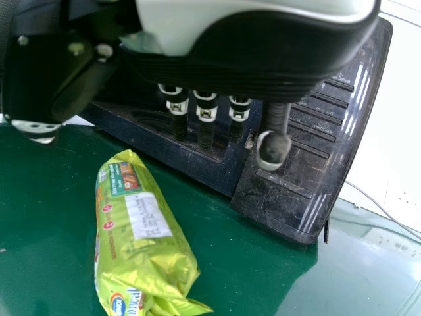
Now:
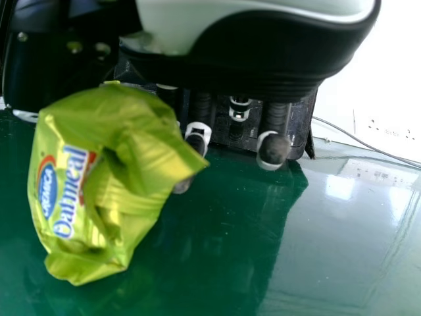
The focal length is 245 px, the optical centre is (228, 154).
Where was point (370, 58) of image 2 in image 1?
[412, 132]
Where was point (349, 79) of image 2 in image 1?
[389, 149]
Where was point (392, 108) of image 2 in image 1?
out of view
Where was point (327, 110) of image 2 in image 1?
[362, 176]
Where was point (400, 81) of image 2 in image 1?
out of view
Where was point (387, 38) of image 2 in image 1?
out of view
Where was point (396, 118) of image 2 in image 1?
out of view
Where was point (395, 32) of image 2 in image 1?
out of view
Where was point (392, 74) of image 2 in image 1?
out of view
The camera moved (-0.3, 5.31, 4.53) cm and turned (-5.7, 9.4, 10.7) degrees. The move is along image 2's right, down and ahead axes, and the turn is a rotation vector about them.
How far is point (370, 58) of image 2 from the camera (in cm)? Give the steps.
Match in image 1: (412, 132)
Lens distortion: too large to triangulate
Depth by eye ≈ 54.7 cm
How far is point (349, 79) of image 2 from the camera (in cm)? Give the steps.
Match in image 1: (389, 149)
Lens distortion: too large to triangulate
Depth by eye ≈ 57.2 cm
